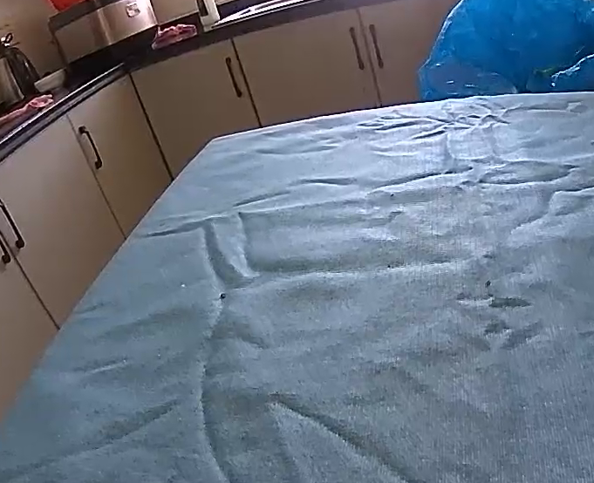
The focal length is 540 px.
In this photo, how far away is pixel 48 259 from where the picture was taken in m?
1.173

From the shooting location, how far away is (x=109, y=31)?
149.6 centimetres

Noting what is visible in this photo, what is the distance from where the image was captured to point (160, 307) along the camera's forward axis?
360 millimetres

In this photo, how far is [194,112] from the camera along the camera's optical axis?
5.415ft

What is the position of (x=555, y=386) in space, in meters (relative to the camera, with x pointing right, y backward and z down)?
(0.118, -0.218, 0.063)

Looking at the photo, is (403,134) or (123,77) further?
(123,77)

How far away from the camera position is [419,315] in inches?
11.19

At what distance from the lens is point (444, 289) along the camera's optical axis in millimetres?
297

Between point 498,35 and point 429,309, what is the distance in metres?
0.631

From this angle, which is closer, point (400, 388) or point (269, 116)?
point (400, 388)

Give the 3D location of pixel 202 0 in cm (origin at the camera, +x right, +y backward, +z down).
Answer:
(-33.3, -173.4, -85.9)

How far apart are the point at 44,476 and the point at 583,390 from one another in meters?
0.280

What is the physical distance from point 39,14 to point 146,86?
2.631 feet

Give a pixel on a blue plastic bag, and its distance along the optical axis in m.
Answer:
(521, 38), 0.752 m

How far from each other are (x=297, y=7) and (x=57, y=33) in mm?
778

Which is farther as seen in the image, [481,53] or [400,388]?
[481,53]

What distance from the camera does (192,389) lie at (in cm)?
28.1

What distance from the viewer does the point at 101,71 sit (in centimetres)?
154.6
